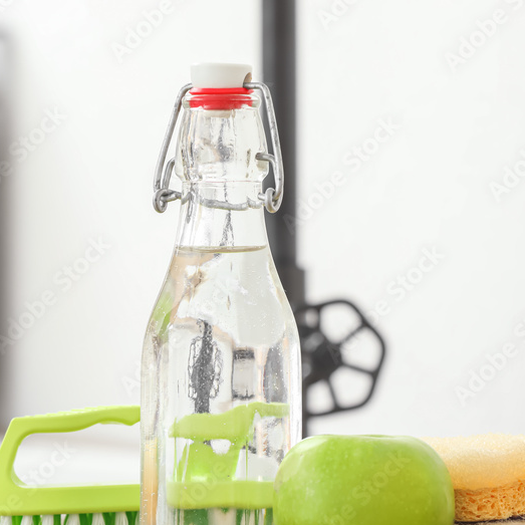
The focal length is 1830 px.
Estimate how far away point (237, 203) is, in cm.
77.5
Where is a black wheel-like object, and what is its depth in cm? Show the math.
Pixel: (332, 355)
Edge pixels: (323, 302), (342, 411)
Span in pixels = √((342 - 323)² + (411 - 302)²) = 111 px
Physical span ≈ 6.6 cm
Depth = focal length · physical span / span in pixels = 1830 · 6.6 / 111 = 108.8 cm
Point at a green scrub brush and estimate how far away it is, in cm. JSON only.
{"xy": [52, 509], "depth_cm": 77.5}
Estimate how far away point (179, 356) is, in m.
0.759
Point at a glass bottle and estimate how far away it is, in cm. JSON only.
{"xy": [216, 354], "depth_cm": 75.7}
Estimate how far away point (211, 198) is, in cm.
77.5
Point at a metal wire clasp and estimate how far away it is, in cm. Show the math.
Pixel: (262, 156)
Edge pixels: (154, 169), (279, 145)
Span in pixels = √((279 - 154)² + (169 - 145)²) = 127 px
Physical span ≈ 5.5 cm
Depth = focal length · physical span / span in pixels = 1830 · 5.5 / 127 = 79.3 cm
